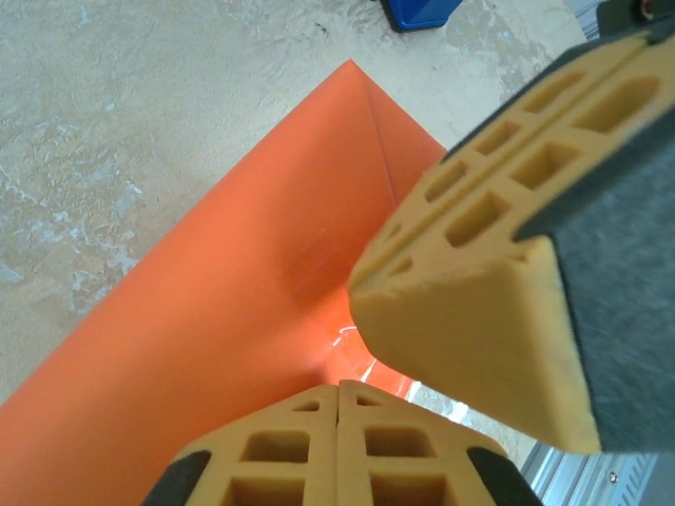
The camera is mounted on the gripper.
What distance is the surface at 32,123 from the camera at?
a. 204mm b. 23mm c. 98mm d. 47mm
a.
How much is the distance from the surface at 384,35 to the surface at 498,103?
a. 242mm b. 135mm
b.
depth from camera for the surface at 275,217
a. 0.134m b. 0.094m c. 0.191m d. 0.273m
b.
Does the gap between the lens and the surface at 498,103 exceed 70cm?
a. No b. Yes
a.
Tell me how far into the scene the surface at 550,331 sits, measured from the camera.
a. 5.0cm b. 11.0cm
a.
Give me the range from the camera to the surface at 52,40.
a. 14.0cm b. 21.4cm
b.
